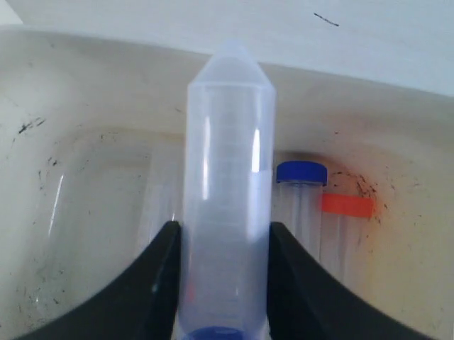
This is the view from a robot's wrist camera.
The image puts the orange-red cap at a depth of 9.3 in.
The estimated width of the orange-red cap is 0.5 in.
